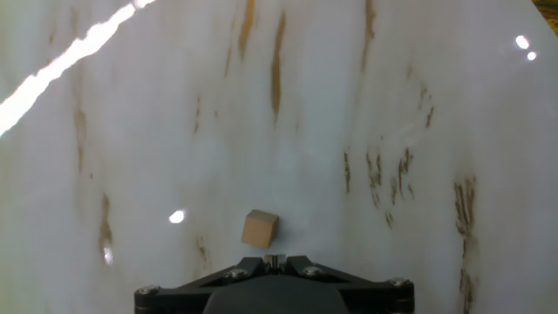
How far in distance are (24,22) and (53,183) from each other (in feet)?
0.427

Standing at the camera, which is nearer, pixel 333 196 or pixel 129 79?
pixel 333 196

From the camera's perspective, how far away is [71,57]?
12.09 inches

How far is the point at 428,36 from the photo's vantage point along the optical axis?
25.0 cm

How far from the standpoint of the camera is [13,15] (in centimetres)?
31.5

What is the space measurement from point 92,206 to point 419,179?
24.9 cm

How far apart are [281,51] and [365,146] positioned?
8.7 cm

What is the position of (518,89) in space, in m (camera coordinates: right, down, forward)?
(0.145, -0.039, 0.242)

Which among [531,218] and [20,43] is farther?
[20,43]

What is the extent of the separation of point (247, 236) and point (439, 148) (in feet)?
0.461

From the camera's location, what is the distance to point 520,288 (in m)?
0.252

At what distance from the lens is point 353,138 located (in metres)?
0.266

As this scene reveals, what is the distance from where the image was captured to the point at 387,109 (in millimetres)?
260

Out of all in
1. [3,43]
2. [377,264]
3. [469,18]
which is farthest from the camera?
[3,43]

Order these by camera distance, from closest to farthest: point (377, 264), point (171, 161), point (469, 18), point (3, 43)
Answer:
point (469, 18), point (377, 264), point (171, 161), point (3, 43)

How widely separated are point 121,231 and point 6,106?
0.142m

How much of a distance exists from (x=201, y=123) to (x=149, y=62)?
60mm

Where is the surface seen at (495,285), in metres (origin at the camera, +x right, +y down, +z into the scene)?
(0.138, 0.085, 0.255)

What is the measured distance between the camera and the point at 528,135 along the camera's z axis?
0.243m

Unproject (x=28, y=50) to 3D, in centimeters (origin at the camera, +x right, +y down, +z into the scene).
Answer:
(-20.2, -8.2, 31.5)

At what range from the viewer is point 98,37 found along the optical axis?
0.301 m

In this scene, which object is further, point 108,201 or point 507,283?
point 108,201

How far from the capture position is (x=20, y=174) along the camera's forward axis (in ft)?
1.073
